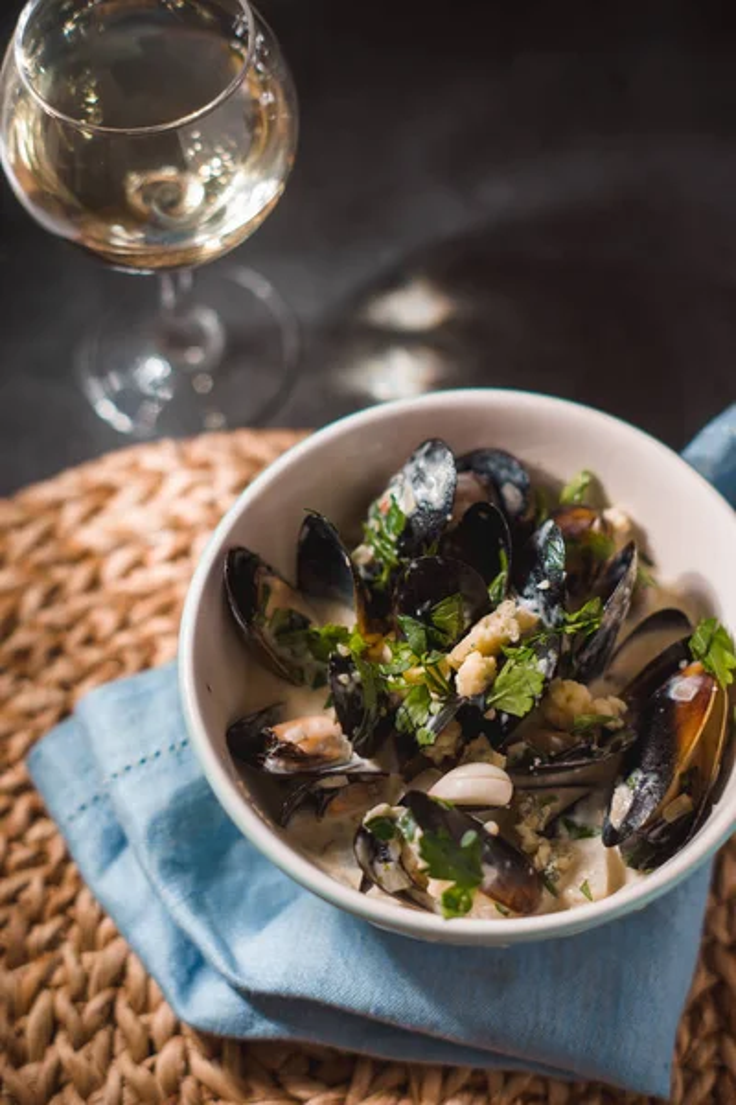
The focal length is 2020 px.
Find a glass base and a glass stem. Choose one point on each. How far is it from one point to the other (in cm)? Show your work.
Glass base: pixel (192, 356), depth ~ 71.1 cm
Glass stem: pixel (188, 325), depth ~ 71.3 cm
Offset across the image ~ 1.1 cm
Depth offset = 71.3 - 71.1 = 0.2 cm
Straight-line distance = sqrt(offset across the image**2 + depth offset**2) = sqrt(1.1**2 + 0.2**2) = 1.1 cm
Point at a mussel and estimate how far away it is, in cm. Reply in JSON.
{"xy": [668, 761], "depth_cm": 45.8}
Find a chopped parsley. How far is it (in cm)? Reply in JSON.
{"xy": [453, 868], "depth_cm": 43.6}
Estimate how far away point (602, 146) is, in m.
0.74
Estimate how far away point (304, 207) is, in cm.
72.7
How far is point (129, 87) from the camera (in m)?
0.57
